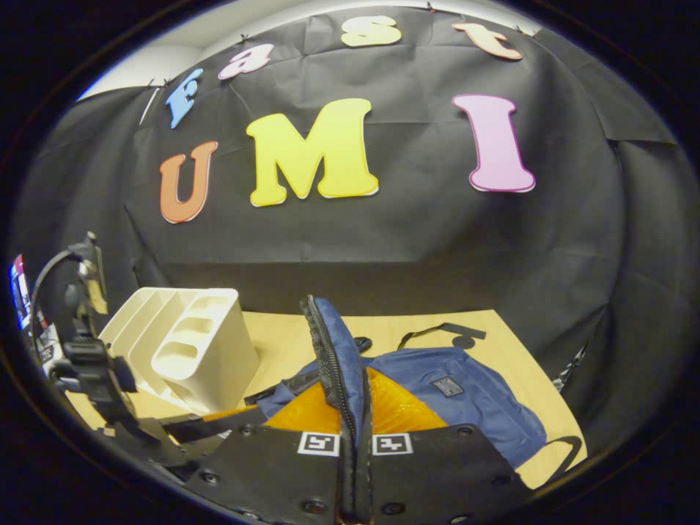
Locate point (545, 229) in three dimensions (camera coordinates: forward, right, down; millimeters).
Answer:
(430, 489, -101)

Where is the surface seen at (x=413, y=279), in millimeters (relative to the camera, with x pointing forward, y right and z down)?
(576, 159, 49)

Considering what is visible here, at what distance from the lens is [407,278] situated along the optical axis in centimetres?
57.8

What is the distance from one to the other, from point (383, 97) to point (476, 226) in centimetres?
44.5

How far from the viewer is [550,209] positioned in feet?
1.34

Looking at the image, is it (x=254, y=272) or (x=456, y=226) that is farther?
(x=254, y=272)

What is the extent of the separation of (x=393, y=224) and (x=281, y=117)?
0.47 meters

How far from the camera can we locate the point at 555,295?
46.0cm

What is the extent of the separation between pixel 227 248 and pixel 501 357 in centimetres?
81.5

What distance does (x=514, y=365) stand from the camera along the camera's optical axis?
14.21 inches

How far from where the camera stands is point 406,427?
0.07 metres

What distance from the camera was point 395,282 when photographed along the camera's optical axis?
1.929 feet

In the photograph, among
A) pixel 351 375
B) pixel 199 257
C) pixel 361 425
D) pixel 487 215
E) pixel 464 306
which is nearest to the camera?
pixel 361 425

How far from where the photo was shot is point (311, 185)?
1.847 ft

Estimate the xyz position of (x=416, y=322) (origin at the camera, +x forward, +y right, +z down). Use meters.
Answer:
(0.595, 0.179, 0.182)

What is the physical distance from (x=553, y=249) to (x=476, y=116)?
42.7cm

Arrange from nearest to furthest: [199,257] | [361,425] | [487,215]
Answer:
1. [361,425]
2. [487,215]
3. [199,257]

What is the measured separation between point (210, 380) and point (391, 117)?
2.339ft

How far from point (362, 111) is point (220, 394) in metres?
0.74

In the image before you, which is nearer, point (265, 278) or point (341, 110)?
point (341, 110)

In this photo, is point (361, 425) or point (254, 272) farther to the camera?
point (254, 272)

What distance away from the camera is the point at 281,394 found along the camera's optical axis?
1.048 ft

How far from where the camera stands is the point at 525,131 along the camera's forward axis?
357 mm
